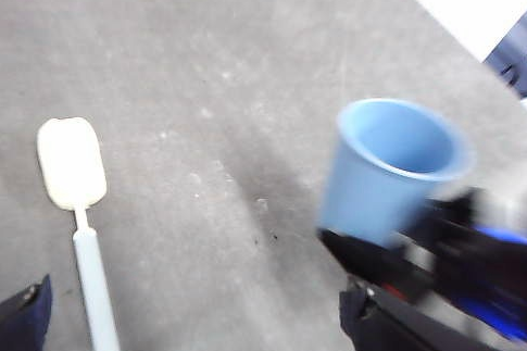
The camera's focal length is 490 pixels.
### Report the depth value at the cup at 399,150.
I'd say 39.8 cm.

